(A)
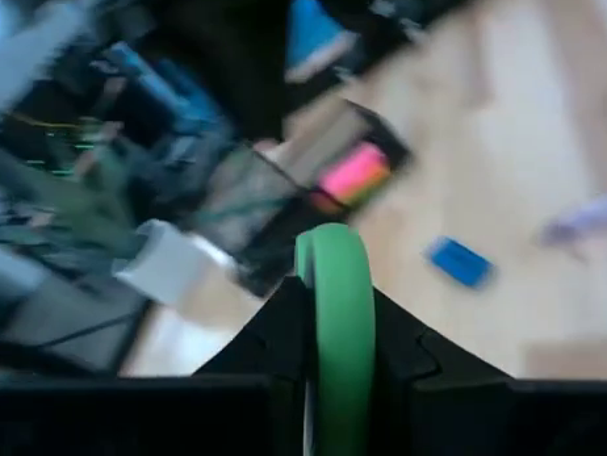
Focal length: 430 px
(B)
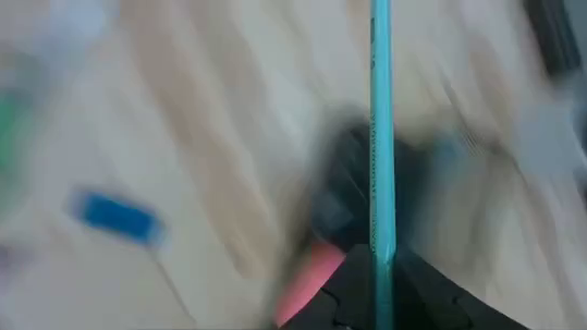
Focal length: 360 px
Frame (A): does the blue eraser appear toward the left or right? right
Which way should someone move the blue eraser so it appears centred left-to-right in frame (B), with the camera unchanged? right
